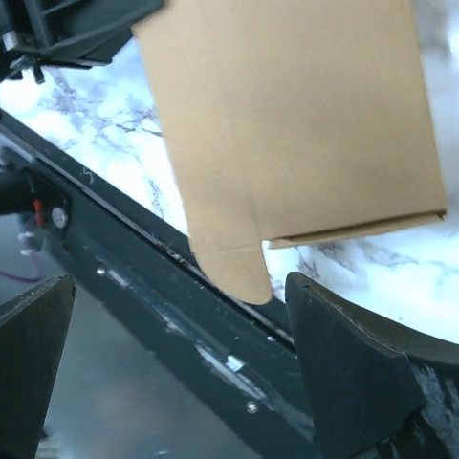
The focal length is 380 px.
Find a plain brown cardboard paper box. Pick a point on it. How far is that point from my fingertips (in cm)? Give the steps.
Where the fingertips would meet: at (177, 281), depth ≈ 14.9 cm
Plain brown cardboard paper box: at (293, 105), depth ≈ 20.0 cm
Forward = object depth - fingertip depth = 20.0 - 14.9 = 5.1 cm
Right of the fingertips ≈ 6.0 cm
Down from the fingertips ≈ -8.7 cm
Total distance = √(forward² + right² + down²) = √(5.1² + 6.0² + (-8.7)²) = 11.7 cm
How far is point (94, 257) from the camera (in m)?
0.484
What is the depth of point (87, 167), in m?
0.456
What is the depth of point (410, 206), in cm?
19.0
